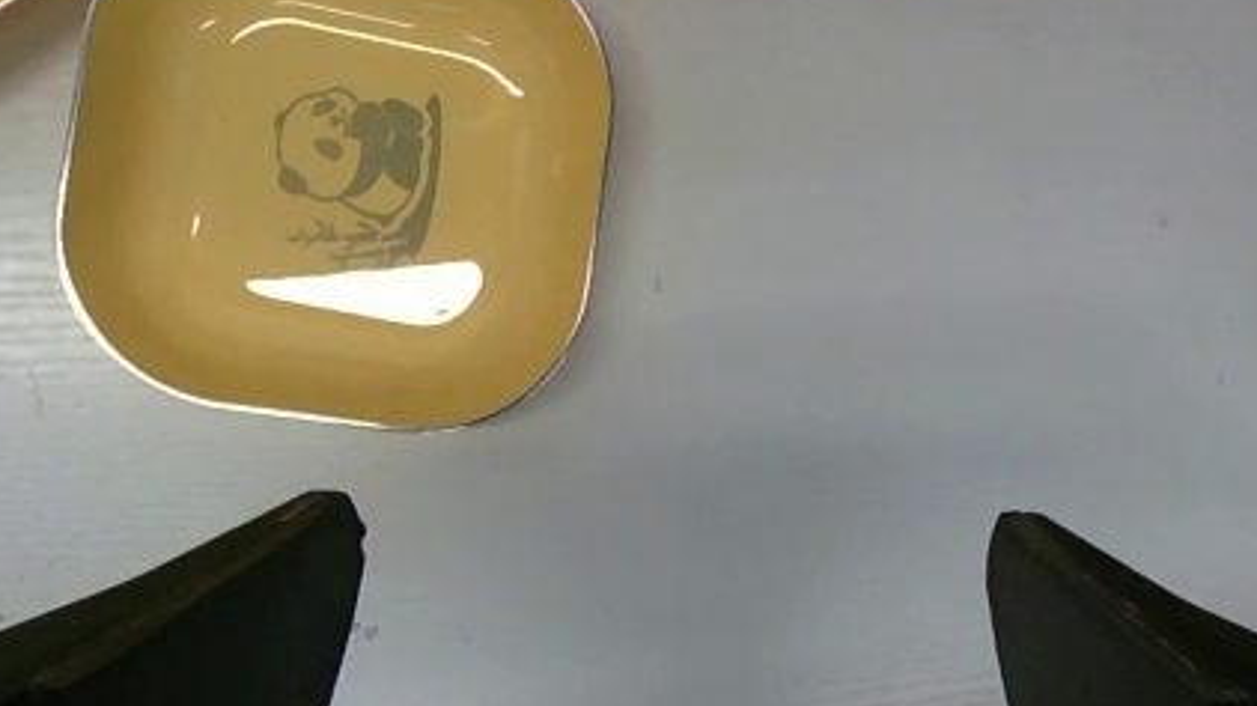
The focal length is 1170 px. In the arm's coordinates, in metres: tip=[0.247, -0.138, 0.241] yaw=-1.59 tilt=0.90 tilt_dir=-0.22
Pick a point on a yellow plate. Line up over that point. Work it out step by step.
Yellow plate: pixel (341, 147)
Where the gripper would land: (523, 442)
Gap right in the picture ≈ -0.055 m
Gap up in the picture ≈ 0.090 m
Picture right, in the arm's axes = (cos(yaw), sin(yaw)) = (cos(-1.59), sin(-1.59)) = (-0.019, -1.000)
Picture up, in the arm's axes = (-sin(yaw), cos(yaw)) = (1.000, -0.019)
Move = gap right × picture right + gap up × picture up = -0.055 × (-0.019, -1.000) + 0.090 × (1.000, -0.019) = (0.091, 0.053) m
Goal = tip + move = (0.247, -0.138) + (0.091, 0.053) = (0.338, -0.085) m
Length of the move = √(0.091² + 0.053²) = 0.105 m
Lined up before moving (within 0.02 m)? 0.105 ≥ 0.02, so no
